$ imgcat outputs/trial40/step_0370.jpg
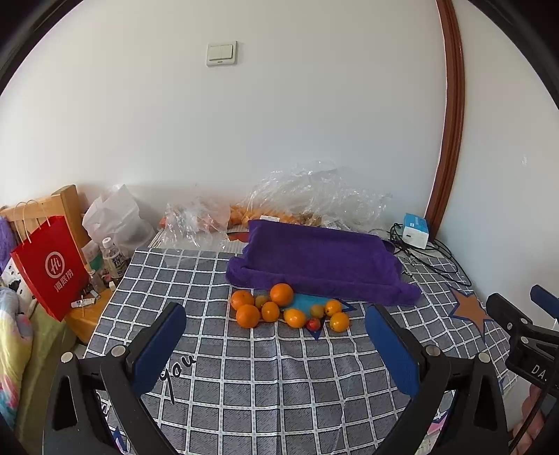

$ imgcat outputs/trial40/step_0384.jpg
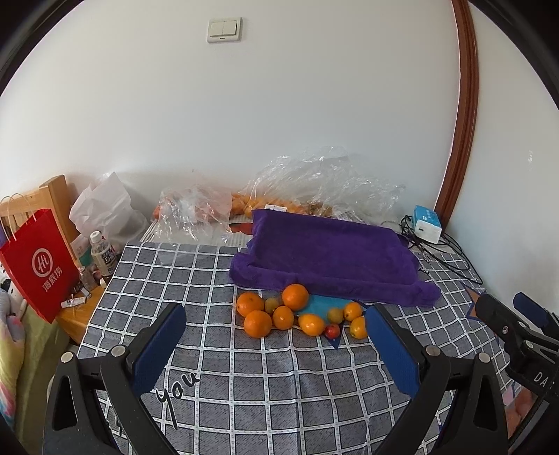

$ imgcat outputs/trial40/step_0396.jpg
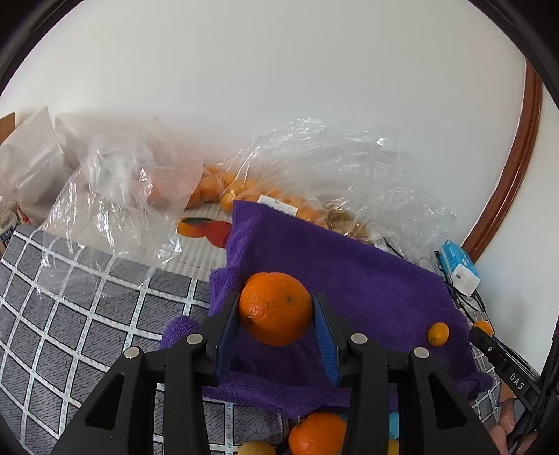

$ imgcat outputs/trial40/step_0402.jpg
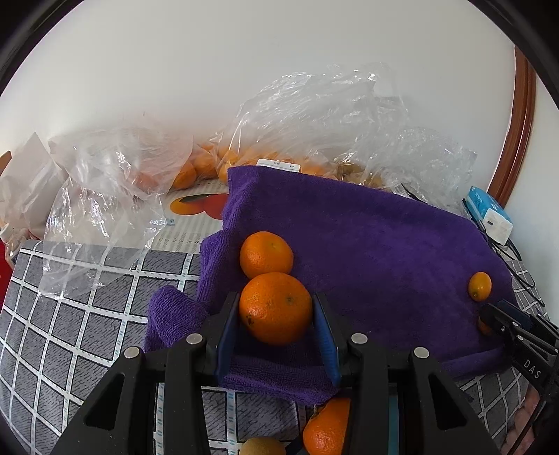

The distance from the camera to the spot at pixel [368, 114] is 27.0 cm.
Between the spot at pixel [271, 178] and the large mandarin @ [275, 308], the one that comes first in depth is the large mandarin @ [275, 308].
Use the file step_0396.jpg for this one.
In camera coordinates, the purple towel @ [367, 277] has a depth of 28.1 cm.
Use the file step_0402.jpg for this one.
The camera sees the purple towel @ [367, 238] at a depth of 21.7 cm.
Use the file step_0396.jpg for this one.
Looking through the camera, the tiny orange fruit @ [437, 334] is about 20.0 cm away.
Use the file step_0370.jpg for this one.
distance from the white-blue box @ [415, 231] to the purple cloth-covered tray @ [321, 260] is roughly 34.4 cm
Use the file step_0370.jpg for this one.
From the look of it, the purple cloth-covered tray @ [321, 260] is 49.8 cm from the camera.
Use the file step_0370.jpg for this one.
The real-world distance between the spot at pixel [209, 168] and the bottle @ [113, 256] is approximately 39.1 cm.
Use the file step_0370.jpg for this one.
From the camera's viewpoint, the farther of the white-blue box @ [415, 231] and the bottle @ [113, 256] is the white-blue box.
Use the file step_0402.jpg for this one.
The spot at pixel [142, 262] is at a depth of 15.8 cm.
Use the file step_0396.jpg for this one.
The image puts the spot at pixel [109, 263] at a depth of 15.7 cm.
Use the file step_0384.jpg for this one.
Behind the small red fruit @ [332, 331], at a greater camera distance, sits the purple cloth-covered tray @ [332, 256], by 16.0 cm.
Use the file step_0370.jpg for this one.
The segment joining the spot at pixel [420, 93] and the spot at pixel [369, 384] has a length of 83.7 cm.
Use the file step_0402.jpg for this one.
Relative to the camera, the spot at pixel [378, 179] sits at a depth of 25.9 cm.
